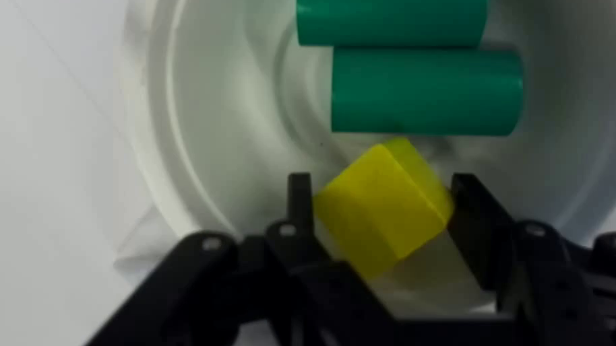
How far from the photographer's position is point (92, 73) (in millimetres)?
197

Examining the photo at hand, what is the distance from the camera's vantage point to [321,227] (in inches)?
6.20

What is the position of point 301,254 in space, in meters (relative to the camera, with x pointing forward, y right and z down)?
(0.115, -0.002, 0.019)

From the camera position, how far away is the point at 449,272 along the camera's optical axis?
16.1 cm

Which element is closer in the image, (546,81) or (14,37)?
(546,81)

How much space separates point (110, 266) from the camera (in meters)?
0.216

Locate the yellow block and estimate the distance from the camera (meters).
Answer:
[387, 208], 0.151 meters

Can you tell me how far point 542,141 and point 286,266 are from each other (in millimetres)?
111

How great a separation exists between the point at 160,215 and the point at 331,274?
5.00 inches

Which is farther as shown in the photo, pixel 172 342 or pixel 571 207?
pixel 571 207

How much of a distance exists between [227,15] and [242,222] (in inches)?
2.79

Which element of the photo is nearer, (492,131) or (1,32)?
(492,131)

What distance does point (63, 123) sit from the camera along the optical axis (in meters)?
0.203

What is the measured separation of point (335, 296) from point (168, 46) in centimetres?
10.0

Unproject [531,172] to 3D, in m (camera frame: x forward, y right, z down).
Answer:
(0.172, 0.076, 0.000)

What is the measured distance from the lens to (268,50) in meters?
0.179

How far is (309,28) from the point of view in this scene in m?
0.163

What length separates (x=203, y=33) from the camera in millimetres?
162
